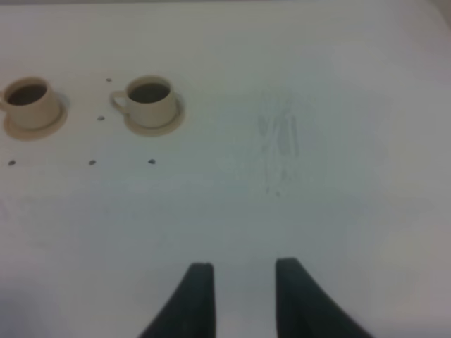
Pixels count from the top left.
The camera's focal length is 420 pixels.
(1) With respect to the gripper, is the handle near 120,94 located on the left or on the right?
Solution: left
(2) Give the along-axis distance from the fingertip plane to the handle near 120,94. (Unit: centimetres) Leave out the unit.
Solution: 40.2
